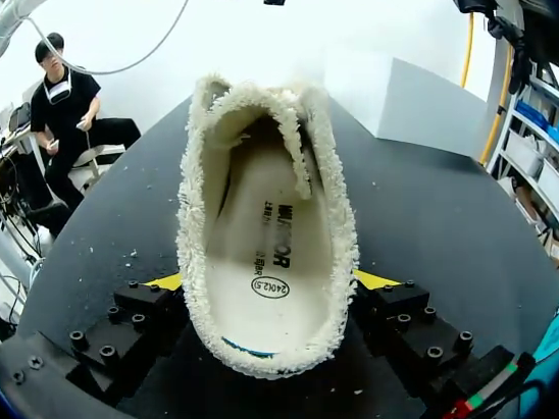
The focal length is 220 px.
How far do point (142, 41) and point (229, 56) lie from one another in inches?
27.06

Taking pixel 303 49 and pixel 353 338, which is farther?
pixel 303 49

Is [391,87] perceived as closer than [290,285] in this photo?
No

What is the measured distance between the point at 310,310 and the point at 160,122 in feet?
1.26

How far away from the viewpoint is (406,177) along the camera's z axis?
23.2cm

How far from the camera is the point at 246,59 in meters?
1.11

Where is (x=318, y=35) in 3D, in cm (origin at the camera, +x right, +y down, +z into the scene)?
(25.3, -106.9, 99.1)

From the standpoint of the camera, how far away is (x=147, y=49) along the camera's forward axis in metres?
0.97

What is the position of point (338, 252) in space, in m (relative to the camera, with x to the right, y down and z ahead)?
(0.023, 0.017, 0.082)

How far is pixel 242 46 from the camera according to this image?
105.1cm

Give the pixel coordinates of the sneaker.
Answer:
[266, 229]

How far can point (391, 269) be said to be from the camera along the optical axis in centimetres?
13.6

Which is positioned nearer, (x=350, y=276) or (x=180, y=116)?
(x=350, y=276)

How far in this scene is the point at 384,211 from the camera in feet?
0.60

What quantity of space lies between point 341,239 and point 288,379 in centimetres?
7.6

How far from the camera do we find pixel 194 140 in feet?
0.29

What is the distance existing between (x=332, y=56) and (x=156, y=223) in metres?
0.60

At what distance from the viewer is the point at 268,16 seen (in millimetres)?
914
